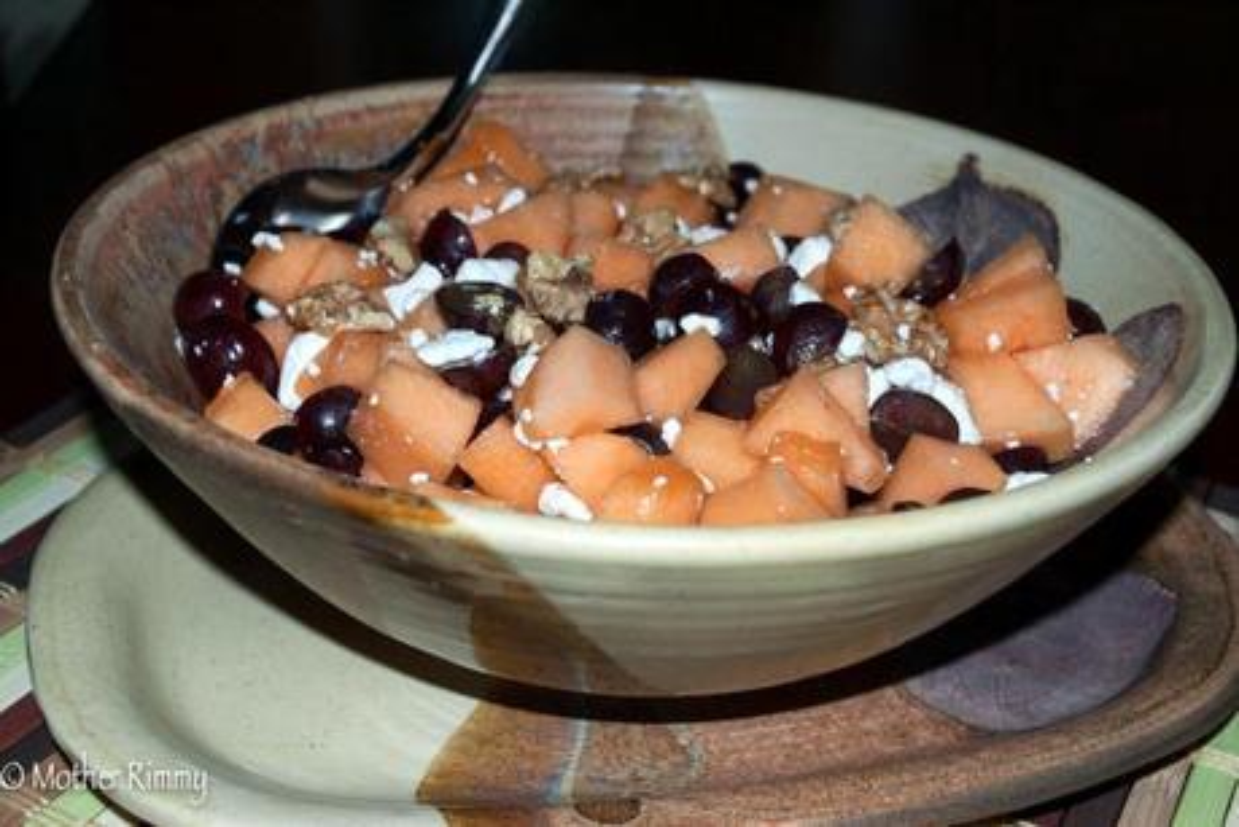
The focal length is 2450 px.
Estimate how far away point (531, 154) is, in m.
0.675
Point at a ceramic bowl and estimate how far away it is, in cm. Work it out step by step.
Position in the image: (620, 569)
Edges: (79, 359), (1186, 440)
Size in the image = sqrt((1186 - 79)^2 + (440 - 359)^2) = 1110 px
Actual size ≈ 22.2 cm
Distance = focal length * actual size / size in the image = 2450 * 22.2 / 1110 = 49.0 cm
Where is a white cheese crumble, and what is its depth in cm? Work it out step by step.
Position in the image: (927, 386)
Edges: (868, 367), (979, 432)
Size in the image = sqrt((979 - 868)^2 + (432 - 367)^2) = 129 px
Actual size ≈ 2.9 cm
Distance = focal length * actual size / size in the image = 2450 * 2.9 / 129 = 55.1 cm
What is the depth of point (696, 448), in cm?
52.8
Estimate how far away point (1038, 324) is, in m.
0.583
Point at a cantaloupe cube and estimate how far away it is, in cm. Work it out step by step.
Position in the image: (817, 424)
Edges: (771, 400), (884, 470)
Size in the image = sqrt((884 - 771)^2 + (470 - 400)^2) = 133 px
Actual size ≈ 2.9 cm
Distance = focal length * actual size / size in the image = 2450 * 2.9 / 133 = 53.4 cm
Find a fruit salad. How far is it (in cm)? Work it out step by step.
Position in the image: (674, 340)
Edges: (181, 332), (1175, 348)
Size in the image = sqrt((1175 - 181)^2 + (348 - 332)^2) = 994 px
Actual size ≈ 23.2 cm
Distance = focal length * actual size / size in the image = 2450 * 23.2 / 994 = 57.2 cm
